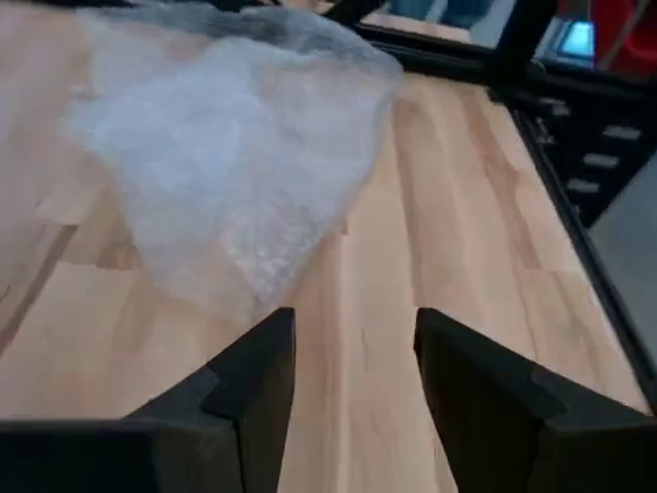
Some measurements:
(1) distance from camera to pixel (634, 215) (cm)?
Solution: approx. 156.0 cm
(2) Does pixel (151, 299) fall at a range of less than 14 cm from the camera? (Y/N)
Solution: N
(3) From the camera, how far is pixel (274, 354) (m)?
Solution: approx. 0.078 m
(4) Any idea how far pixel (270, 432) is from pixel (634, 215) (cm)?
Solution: approx. 184.1 cm
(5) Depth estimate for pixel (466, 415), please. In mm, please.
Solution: approx. 78 mm
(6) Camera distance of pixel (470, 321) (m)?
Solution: approx. 0.271 m
